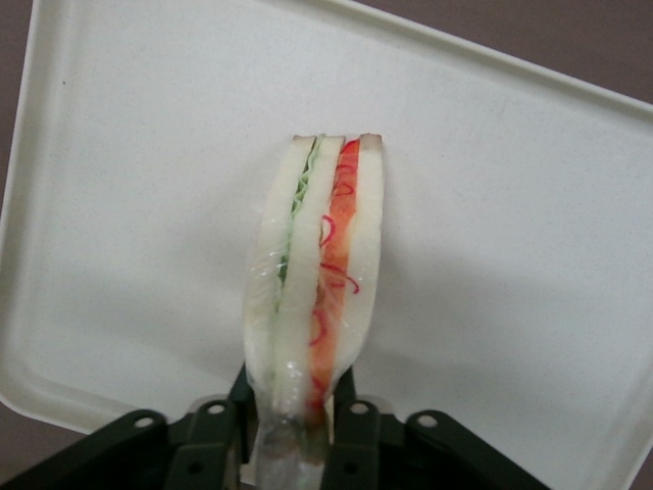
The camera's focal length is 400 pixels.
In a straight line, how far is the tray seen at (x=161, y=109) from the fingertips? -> approximately 152 millimetres
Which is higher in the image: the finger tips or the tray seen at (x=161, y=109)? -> the tray seen at (x=161, y=109)
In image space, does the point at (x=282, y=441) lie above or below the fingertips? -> below
